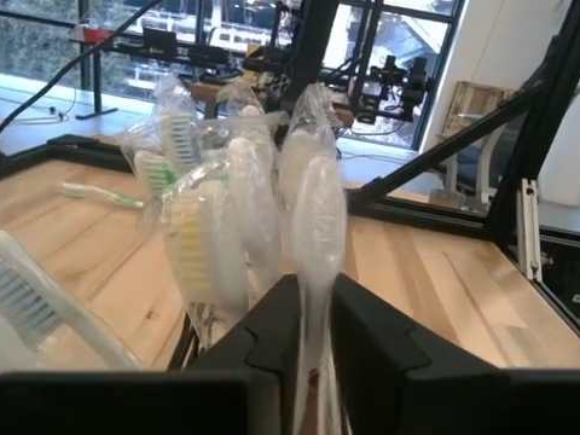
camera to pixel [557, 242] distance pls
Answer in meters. 0.613 m
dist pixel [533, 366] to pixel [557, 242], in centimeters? 33.1 cm
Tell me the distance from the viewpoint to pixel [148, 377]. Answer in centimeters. 3.4 cm
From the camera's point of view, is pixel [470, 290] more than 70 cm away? No
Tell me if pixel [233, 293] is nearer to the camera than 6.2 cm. No
